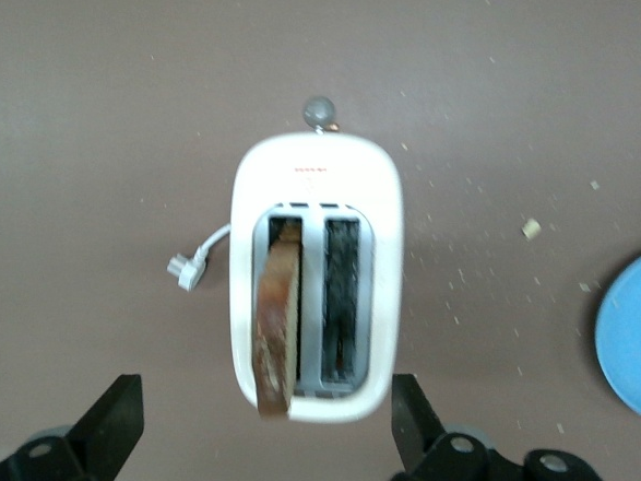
my fingertips and the blue plate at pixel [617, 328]: how far apart (inches)?
Answer: 17.2 inches.
